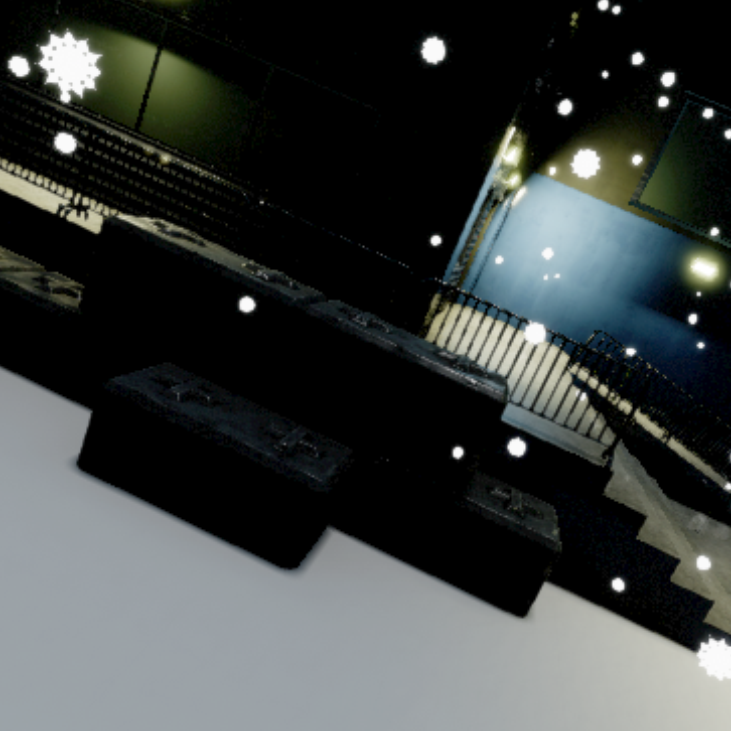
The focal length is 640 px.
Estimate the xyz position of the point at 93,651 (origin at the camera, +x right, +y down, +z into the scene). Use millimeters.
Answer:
(-1510, 1607, 3602)

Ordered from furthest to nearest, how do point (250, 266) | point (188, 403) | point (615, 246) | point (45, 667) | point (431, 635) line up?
point (615, 246) > point (250, 266) > point (188, 403) > point (431, 635) > point (45, 667)

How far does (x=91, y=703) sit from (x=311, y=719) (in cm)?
120

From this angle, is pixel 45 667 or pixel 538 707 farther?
pixel 538 707

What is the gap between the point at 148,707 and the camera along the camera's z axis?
11.1 feet

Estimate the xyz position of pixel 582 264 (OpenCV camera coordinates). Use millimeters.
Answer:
(5284, -2392, 15446)

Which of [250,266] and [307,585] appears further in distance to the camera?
[250,266]

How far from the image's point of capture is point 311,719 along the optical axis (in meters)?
3.68

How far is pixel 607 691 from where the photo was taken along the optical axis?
5092 millimetres

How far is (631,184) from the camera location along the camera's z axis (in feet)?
49.0

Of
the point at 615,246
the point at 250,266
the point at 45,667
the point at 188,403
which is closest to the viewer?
the point at 45,667

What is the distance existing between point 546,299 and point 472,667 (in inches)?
483

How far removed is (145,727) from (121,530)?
68.4 inches

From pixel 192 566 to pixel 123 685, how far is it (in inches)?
47.7

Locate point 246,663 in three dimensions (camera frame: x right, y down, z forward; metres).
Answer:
(-0.72, 1.85, 3.92)

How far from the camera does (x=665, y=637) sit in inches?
251

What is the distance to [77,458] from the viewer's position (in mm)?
5436

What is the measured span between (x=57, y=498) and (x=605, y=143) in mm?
14179

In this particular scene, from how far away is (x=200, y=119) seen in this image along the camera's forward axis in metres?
8.61

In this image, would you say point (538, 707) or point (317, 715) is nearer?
point (317, 715)

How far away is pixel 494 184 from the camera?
1150 cm

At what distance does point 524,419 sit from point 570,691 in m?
2.80

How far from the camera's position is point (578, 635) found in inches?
227
